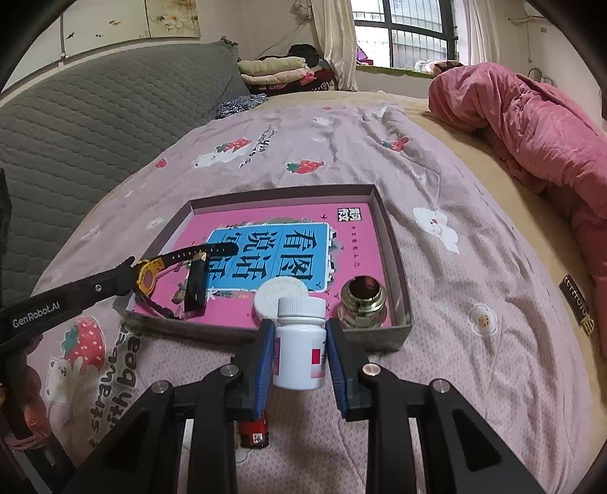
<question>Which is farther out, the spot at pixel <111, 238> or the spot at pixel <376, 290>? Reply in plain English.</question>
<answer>The spot at pixel <111, 238> is the more distant one.</answer>
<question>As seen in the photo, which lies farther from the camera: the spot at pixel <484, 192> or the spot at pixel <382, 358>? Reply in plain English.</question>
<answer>The spot at pixel <484, 192> is the farther one.</answer>
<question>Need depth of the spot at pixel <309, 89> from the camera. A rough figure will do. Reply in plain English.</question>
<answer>139 centimeters or so.</answer>
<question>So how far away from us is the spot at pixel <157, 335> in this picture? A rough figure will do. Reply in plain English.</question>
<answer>Depth: 20 centimeters.</answer>
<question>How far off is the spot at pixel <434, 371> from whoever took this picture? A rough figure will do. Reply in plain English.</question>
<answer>The spot at pixel <434, 371> sits about 15 centimeters away.</answer>
